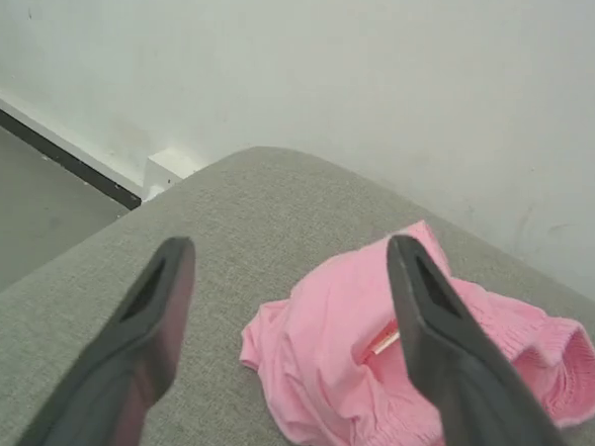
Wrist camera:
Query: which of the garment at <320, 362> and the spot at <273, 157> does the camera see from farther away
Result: Farther: the spot at <273, 157>
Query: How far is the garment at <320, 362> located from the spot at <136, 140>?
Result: Best guess: 73.5 centimetres.
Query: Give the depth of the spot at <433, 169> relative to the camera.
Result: Roughly 60.7 centimetres from the viewpoint.
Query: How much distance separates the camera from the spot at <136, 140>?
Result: I'd say 85.4 centimetres.
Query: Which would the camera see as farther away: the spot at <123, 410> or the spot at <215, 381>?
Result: The spot at <215, 381>, I'd say.
